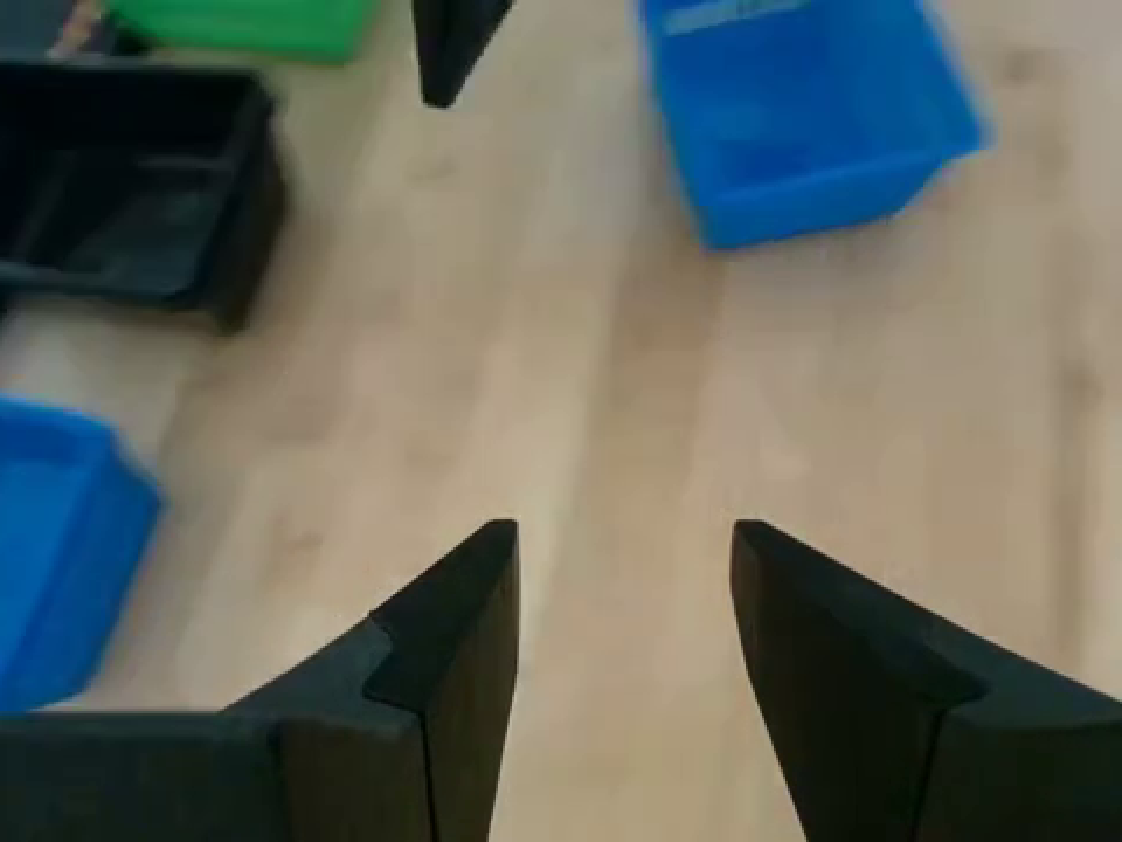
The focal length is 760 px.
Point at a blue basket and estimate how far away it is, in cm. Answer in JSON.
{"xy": [816, 106], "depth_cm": 36.2}
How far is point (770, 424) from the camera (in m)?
0.311
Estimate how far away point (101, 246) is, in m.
0.376
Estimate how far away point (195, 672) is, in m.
0.303
